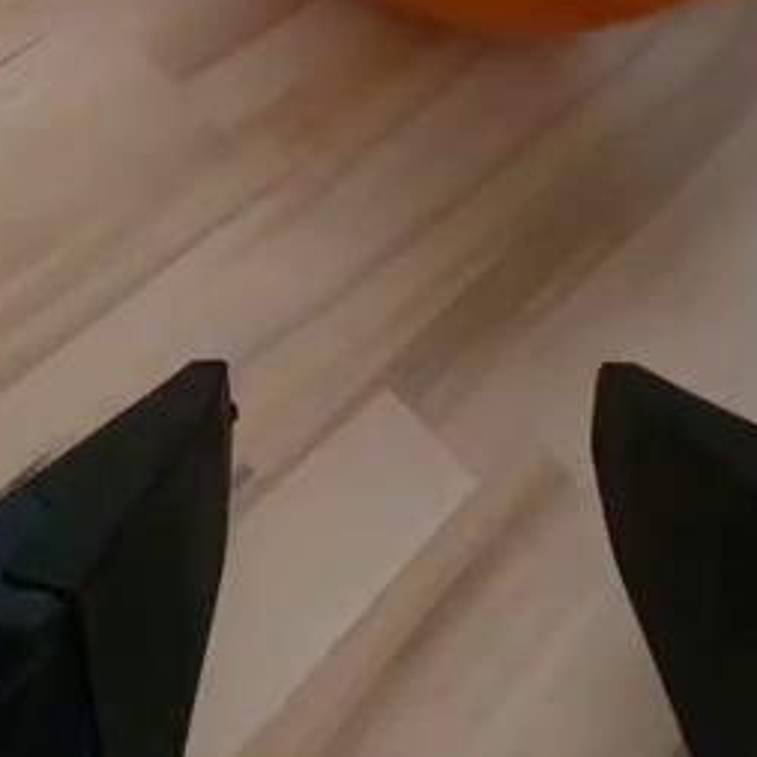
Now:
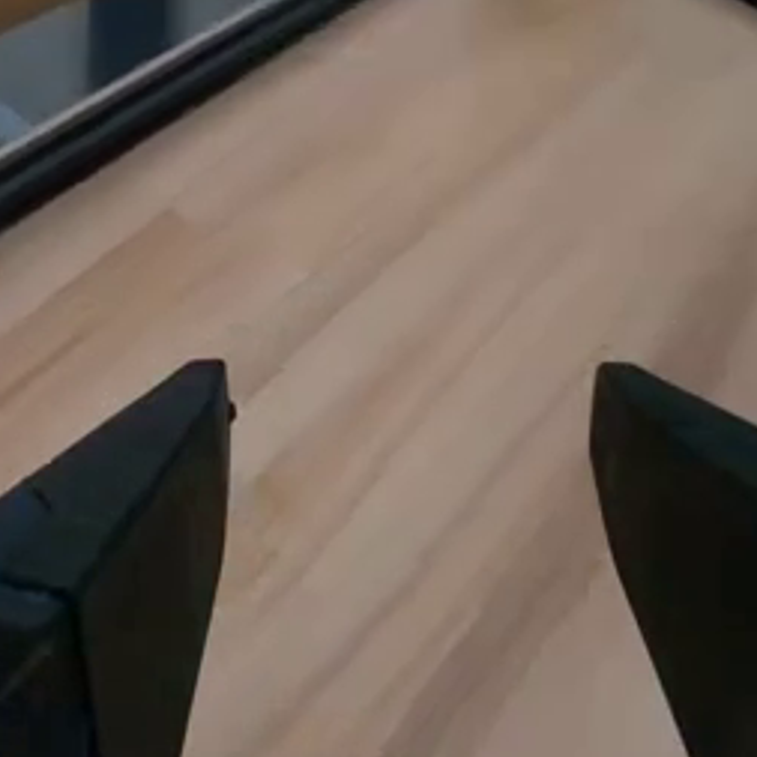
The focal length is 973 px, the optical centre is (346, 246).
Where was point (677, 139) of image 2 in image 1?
out of view
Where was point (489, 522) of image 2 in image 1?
[514, 183]
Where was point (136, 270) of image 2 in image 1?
out of view
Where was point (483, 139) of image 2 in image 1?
out of view
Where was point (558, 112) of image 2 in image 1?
out of view
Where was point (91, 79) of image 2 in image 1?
out of view
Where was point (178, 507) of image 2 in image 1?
on the gripper
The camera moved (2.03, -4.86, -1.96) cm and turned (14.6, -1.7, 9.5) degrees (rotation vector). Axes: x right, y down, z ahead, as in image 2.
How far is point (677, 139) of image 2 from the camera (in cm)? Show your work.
In image 1: out of view, so can't triangulate
Depth ≈ 54.6 cm
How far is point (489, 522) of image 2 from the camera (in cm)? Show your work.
In image 1: (514, 183)
Lens distortion: small
With the camera's turn undone = (514, 183) rotated by (-14.6, 1.7, -9.5) degrees = (554, 402)
Parallax in y = 402 - 522 = -120 px
Pixels from centre = 402 - 246 = 156 px
Depth = (focal length · move down - pixels from centre · move ahead) / parallax = (973 · (-4.86) - 156 · (-1.96)) / (-120) = (-4728.78 - (-305.76)) / (-120) = -4423.02 / (-120) = 36.9 cm
